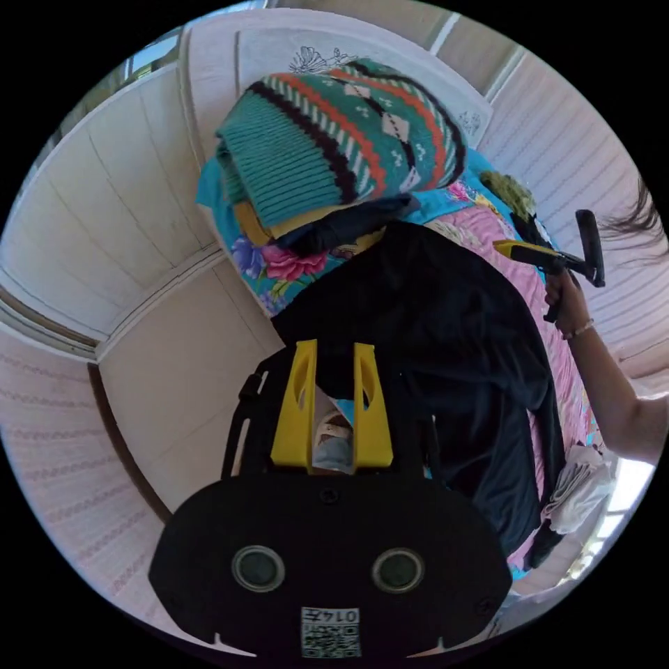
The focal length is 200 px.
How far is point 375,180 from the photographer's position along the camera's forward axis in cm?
19.8

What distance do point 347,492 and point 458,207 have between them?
2.799 ft

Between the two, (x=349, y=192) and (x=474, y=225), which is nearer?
(x=349, y=192)

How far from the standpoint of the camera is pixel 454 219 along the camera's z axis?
0.490 m

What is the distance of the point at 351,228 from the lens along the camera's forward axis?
350mm

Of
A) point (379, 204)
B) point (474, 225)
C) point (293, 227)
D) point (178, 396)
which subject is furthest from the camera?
point (178, 396)

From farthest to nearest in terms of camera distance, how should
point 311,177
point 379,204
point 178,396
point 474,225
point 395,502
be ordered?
point 178,396 → point 474,225 → point 379,204 → point 311,177 → point 395,502

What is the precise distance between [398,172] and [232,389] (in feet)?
3.304

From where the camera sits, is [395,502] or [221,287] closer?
[395,502]

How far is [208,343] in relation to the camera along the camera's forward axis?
0.898m

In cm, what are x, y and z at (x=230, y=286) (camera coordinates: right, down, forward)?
(-59.2, -31.2, 98.5)

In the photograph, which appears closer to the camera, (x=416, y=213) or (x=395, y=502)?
(x=395, y=502)

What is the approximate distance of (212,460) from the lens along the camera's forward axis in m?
0.769

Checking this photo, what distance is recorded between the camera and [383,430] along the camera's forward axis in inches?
2.78

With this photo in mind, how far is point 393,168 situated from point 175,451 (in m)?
1.347

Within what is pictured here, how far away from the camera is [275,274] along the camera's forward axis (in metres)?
0.363

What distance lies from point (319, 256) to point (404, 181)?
7.82 inches

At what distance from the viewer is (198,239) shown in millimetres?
817

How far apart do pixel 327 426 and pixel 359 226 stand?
80.4 cm

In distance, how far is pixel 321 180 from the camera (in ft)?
0.632

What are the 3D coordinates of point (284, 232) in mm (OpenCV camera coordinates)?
(-79, -169, 270)

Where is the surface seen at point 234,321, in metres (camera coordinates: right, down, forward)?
(-0.530, -0.105, 0.946)

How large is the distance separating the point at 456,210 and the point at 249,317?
1033 millimetres
